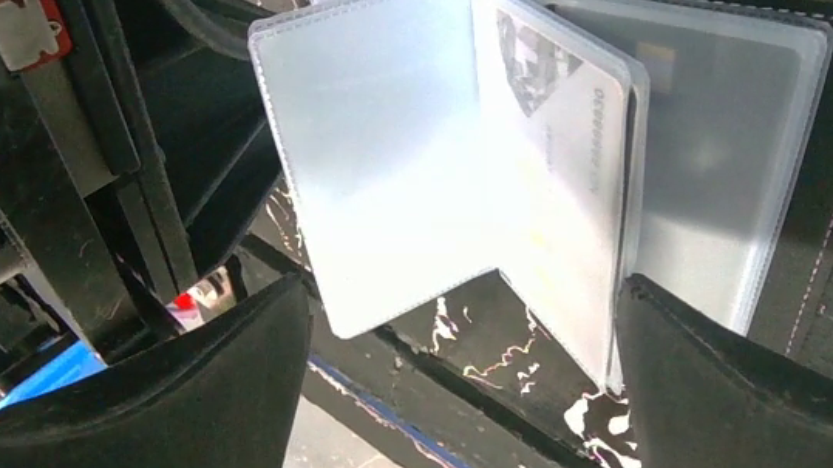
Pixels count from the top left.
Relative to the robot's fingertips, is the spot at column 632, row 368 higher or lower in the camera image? lower
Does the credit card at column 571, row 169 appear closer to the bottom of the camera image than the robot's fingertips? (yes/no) no
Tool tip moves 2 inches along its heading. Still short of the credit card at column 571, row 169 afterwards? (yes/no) no
